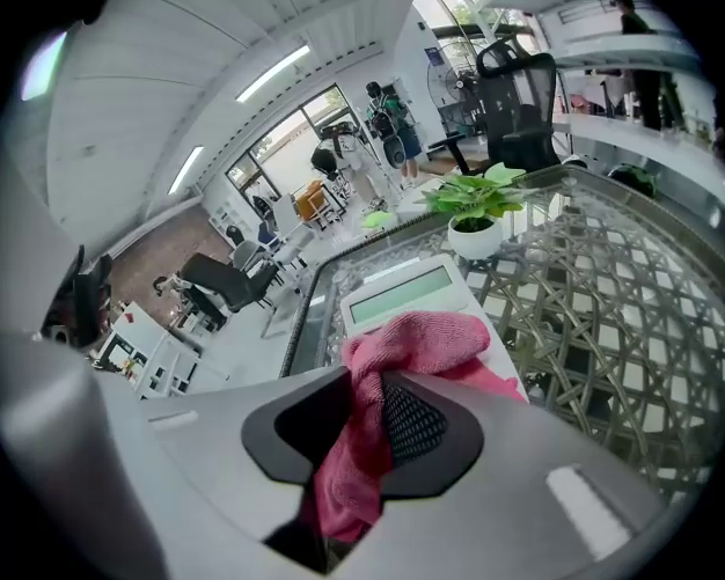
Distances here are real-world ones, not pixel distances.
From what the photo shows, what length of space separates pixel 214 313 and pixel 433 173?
4.523 meters

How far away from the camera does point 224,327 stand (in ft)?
8.272

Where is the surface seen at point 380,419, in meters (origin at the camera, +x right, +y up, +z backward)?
(0.010, -0.078, -0.091)

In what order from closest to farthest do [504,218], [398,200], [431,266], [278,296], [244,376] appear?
[431,266]
[504,218]
[244,376]
[398,200]
[278,296]

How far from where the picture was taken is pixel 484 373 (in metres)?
0.097

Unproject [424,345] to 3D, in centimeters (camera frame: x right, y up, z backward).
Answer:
(3.7, -3.4, -10.0)

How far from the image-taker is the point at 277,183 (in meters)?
3.540

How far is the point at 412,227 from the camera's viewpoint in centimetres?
30.5

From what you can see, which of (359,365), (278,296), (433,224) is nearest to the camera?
(359,365)

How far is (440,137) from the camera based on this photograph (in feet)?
8.036

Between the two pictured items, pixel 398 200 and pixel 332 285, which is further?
pixel 398 200

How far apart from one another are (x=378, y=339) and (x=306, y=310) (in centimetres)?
21.5

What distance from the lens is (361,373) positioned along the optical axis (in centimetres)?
9.8

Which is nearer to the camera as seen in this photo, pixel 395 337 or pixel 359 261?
pixel 395 337

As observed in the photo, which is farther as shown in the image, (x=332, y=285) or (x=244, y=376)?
(x=244, y=376)

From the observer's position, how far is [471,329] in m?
0.098

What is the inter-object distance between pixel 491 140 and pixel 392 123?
1633 mm

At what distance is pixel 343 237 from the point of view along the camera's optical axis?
2.318 m

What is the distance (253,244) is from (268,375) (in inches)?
49.29

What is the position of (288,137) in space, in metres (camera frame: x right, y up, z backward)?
(-1.669, 3.356, -2.901)

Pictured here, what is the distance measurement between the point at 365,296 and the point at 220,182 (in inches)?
209.78

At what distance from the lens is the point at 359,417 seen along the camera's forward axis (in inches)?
3.69

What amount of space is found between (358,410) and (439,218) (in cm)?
31.3
